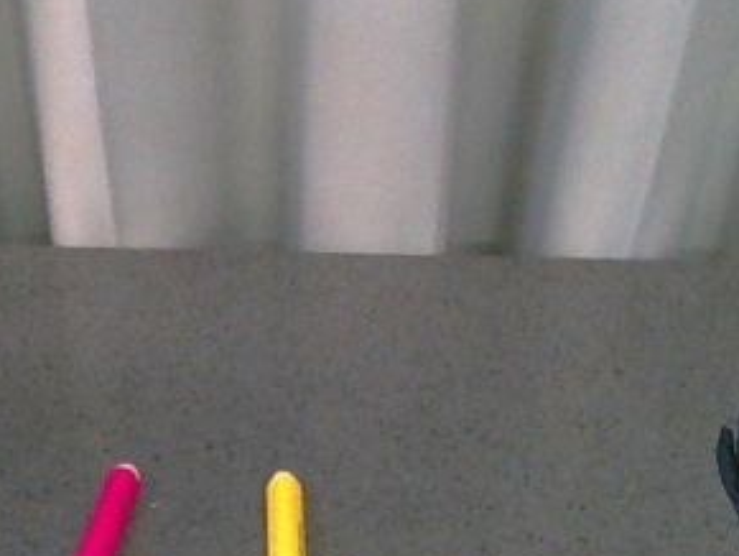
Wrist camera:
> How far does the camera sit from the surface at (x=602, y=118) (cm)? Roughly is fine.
About 62 centimeters.
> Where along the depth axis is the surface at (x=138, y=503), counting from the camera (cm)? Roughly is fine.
46 centimeters or so.
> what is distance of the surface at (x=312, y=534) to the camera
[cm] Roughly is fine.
About 46 centimeters from the camera.
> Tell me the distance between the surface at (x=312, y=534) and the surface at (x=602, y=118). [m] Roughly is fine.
~0.31 meters
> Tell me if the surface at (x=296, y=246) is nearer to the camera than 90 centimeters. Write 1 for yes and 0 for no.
1
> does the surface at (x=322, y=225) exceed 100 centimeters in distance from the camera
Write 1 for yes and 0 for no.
0
